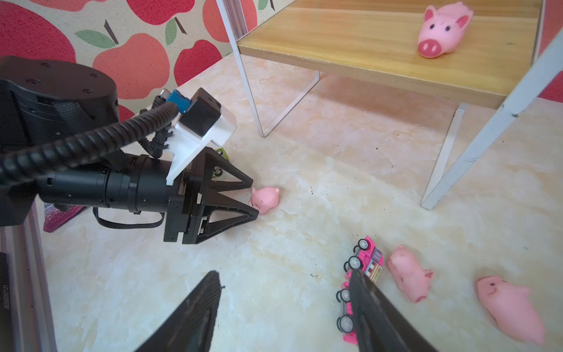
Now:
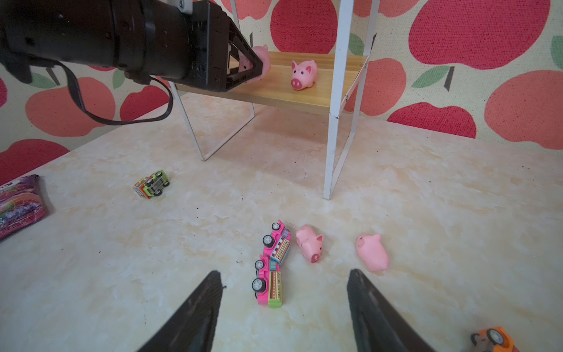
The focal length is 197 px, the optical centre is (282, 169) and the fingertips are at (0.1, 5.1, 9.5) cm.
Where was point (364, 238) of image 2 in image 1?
[498, 285]
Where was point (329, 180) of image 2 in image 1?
[435, 184]
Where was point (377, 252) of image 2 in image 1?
[524, 314]
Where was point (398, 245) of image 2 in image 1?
[549, 299]
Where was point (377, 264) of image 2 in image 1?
[524, 331]
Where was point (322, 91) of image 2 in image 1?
[478, 61]
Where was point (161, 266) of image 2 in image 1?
[229, 262]
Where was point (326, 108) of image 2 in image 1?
[495, 98]
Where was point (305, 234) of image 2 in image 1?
[407, 264]
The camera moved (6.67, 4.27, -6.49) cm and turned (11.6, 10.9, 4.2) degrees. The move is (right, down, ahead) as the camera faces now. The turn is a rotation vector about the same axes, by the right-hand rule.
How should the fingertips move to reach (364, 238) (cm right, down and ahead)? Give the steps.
Same point in image 1: (498, 285)
Lens distortion: small
Without the rotation = (498, 285) rotated by (-11.6, -10.9, -4.2) degrees = (458, 303)
Shift in x = 458 - 364 = 94 px
Pixels from centre = 458 - 282 = 176 px
Depth = (focal length * move right - pixels from centre * move ahead) / shift = (197 * 6.67 - 176 * (-6.49)) / 94 = (1313.99 - (-1142.24)) / 94 = 2456.23 / 94 = 26.1 cm
Right of the camera: about 10.9 cm
Down from the camera: about 8.5 cm
From the fingertips = (right, down, depth) - fingertips = (10.9, 8.5, 26.1) - (0.1, 5.1, 9.5) = (10.8, 3.4, 16.6) cm
Would closing now pinch that exact spot? no
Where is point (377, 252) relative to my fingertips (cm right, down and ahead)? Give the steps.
Same point in image 1: (524, 314)
Lens distortion: small
Without the rotation = (524, 314) rotated by (-11.6, -10.9, -4.2) degrees = (485, 329)
Shift in x = 485 - 377 = 108 px
Pixels from centre = 485 - 282 = 203 px
Depth = (focal length * move right - pixels from centre * move ahead) / shift = (197 * 6.67 - 203 * (-6.49)) / 108 = (1313.99 - (-1317.47)) / 108 = 2631.46 / 108 = 24.4 cm
Right of the camera: about 11.8 cm
Down from the camera: about 9.6 cm
From the fingertips = (right, down, depth) - fingertips = (11.8, 9.6, 24.4) - (0.1, 5.1, 9.5) = (11.7, 4.5, 14.9) cm
Would closing now pinch that exact spot? no
